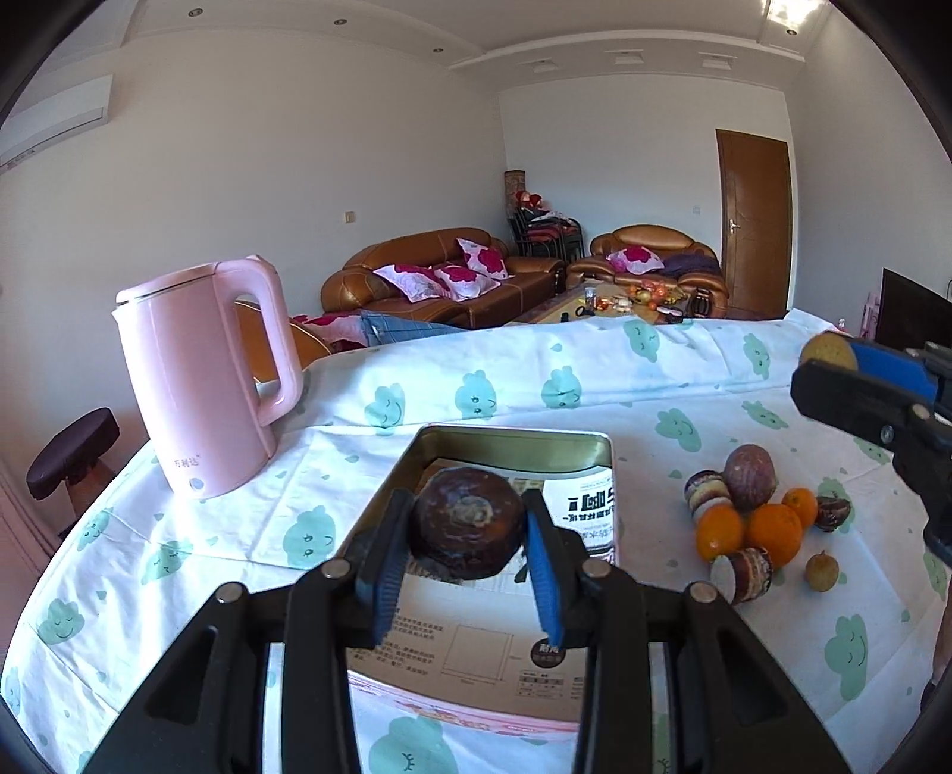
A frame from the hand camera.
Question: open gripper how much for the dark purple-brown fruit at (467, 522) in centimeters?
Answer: 3.3cm

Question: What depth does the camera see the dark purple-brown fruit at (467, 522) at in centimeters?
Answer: 10.0cm

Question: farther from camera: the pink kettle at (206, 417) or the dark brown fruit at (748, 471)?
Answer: the pink kettle

